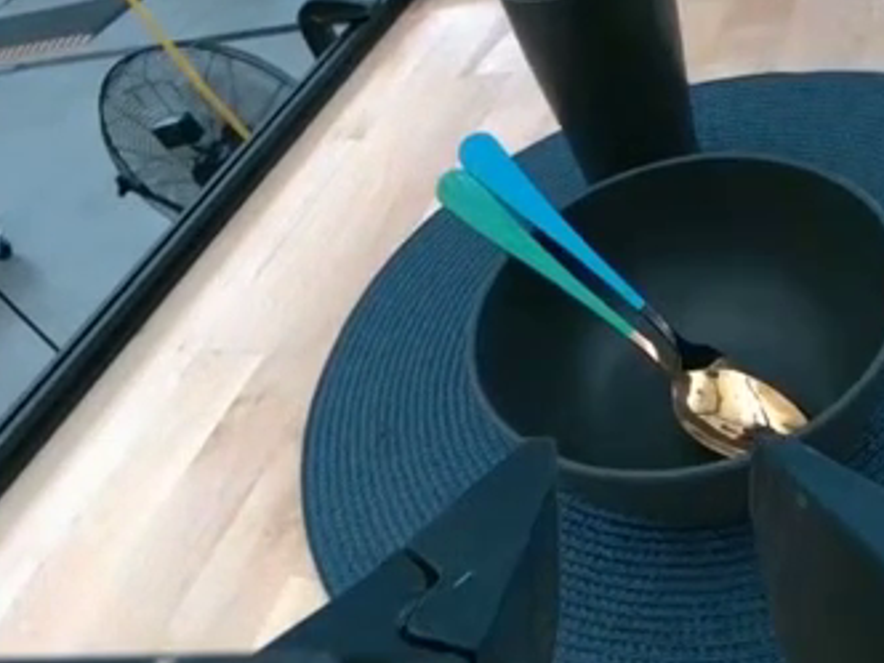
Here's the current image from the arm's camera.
(1) Pushed sideways the long way to the frame's border, which border does the dark cup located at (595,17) hit, left or right?
A: left B: right
Solution: A
(2) To move the dark cup away from the middle of the image, do I slide it right or left?
A: left B: right
Solution: B
